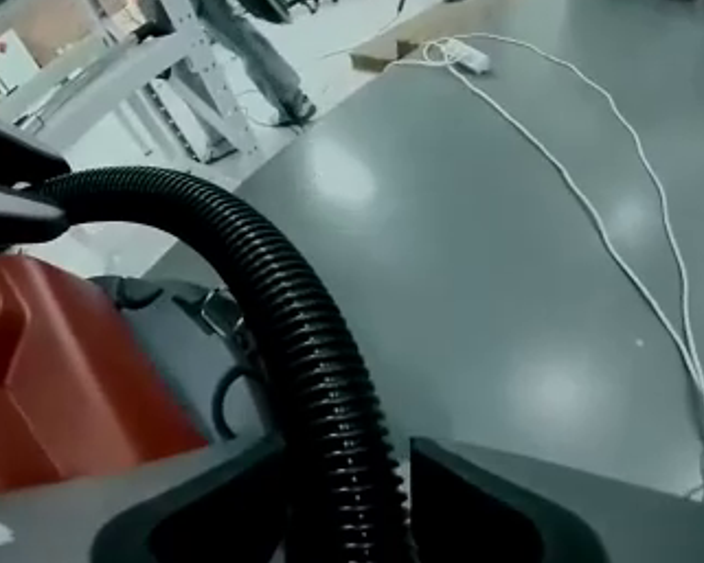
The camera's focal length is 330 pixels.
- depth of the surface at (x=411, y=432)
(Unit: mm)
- Roughly 419 millimeters.
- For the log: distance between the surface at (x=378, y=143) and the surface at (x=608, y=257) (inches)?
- Roughly 21.7 inches in a straight line.
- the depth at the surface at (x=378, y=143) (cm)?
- Approximately 76.0 centimeters.
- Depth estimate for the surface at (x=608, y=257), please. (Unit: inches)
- Roughly 18.7 inches from the viewpoint.
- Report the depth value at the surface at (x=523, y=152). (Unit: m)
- The surface at (x=523, y=152) sits about 0.641 meters away.
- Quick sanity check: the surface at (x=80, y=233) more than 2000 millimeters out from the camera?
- no
